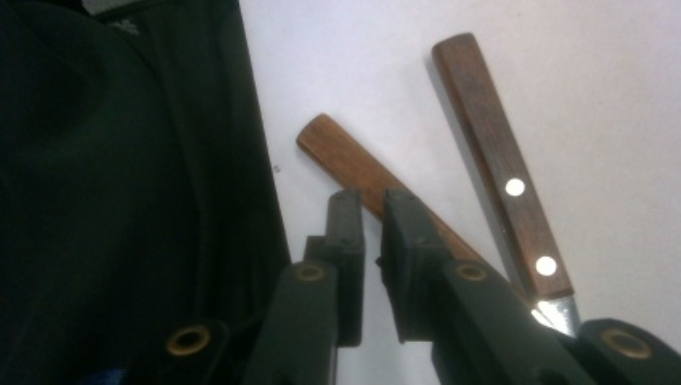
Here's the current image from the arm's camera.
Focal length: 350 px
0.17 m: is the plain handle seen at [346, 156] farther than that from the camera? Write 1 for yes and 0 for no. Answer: 0
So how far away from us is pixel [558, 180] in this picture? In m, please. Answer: About 0.124 m.
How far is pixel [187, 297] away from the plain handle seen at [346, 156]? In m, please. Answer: About 0.117 m.
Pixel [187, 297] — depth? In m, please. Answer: About 0.177 m.
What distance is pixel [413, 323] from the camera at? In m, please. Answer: About 0.077 m.
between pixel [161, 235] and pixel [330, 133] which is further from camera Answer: Pixel [161, 235].
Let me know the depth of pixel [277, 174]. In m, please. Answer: About 0.138 m.
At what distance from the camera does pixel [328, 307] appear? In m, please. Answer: About 0.059 m.
